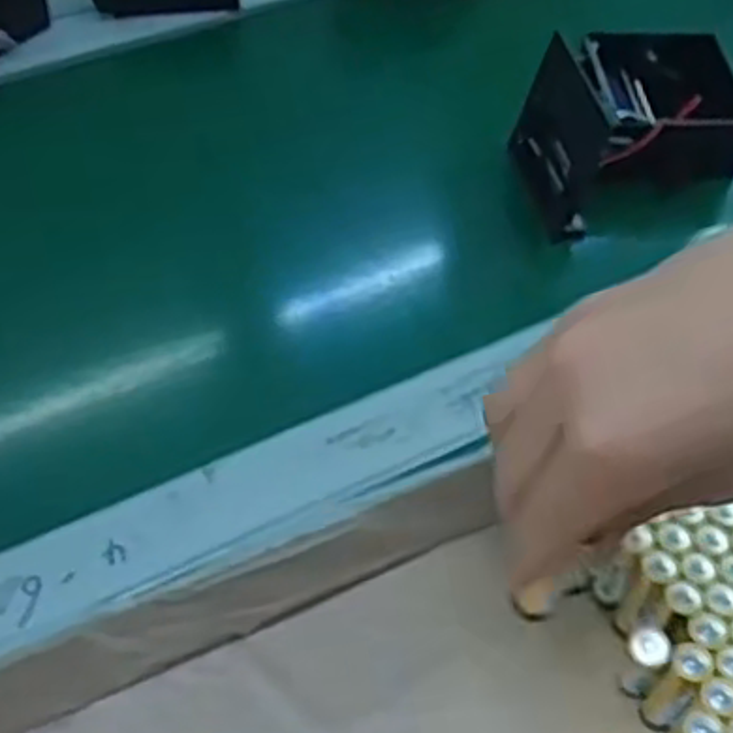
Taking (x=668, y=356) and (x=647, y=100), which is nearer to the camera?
(x=668, y=356)

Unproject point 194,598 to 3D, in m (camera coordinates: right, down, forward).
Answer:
(-0.060, 0.081, 0.375)

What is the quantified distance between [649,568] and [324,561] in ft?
0.39

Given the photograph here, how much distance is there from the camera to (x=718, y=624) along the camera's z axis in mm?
383

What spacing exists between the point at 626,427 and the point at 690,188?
1.192ft

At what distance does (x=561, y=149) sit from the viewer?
23.78 inches

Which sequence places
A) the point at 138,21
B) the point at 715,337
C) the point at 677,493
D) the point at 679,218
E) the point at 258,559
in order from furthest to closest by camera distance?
1. the point at 138,21
2. the point at 679,218
3. the point at 258,559
4. the point at 677,493
5. the point at 715,337

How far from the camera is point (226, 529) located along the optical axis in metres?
0.46

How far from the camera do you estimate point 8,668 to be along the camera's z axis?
1.181 feet

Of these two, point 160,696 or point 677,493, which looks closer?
point 677,493

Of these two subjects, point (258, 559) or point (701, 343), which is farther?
point (258, 559)

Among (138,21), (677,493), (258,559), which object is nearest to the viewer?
(677,493)

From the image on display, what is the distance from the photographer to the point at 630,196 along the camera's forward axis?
0.62 metres

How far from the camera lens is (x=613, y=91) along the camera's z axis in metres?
0.62

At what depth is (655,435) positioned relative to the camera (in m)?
0.29

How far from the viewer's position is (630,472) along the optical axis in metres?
0.30

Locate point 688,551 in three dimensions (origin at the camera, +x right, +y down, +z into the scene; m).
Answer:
(0.118, 0.068, 0.401)

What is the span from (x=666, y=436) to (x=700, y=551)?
0.13 meters

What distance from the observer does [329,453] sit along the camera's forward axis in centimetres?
48.5

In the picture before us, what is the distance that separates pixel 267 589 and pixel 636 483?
0.15 meters

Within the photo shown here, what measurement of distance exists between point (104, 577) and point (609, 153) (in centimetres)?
32.8

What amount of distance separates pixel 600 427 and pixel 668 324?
1.29 inches

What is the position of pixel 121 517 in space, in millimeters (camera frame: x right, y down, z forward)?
(-103, 64, 453)
